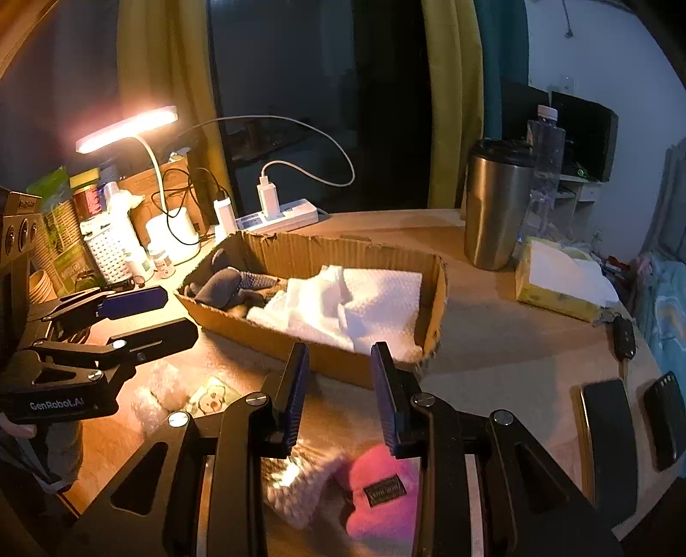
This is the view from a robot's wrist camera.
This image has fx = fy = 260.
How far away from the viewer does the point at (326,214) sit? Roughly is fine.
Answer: 50 cm
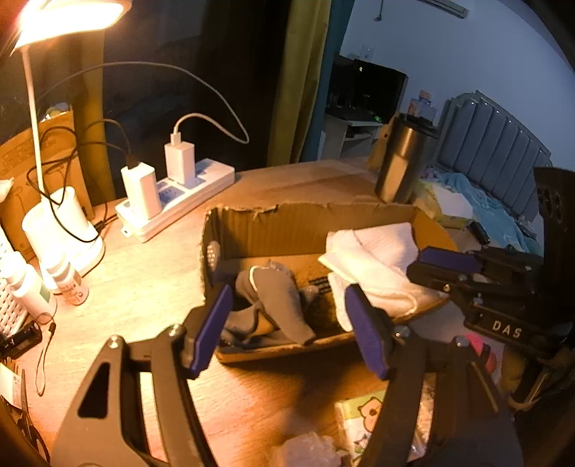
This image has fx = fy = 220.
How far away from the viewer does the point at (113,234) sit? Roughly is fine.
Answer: 23 cm
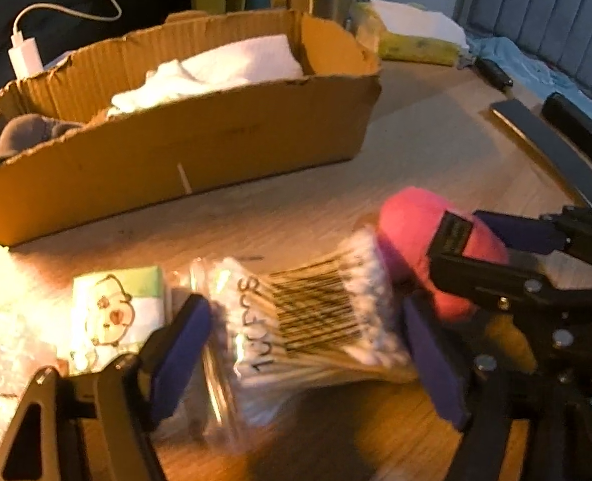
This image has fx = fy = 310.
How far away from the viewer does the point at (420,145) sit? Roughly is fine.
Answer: 21 cm
